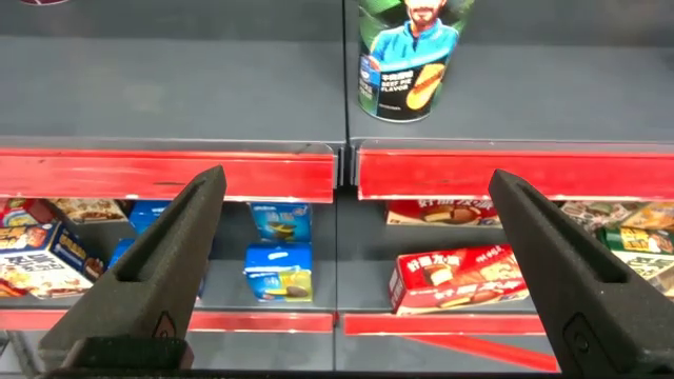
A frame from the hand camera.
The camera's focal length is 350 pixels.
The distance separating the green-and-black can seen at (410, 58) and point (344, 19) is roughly 160 mm.
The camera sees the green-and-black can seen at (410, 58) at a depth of 221 mm.
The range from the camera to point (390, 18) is 204 mm.
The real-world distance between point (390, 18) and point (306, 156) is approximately 103 mm.
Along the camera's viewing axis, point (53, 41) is 325 mm out.
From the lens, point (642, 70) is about 301 mm away.
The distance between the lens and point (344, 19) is 349 mm.
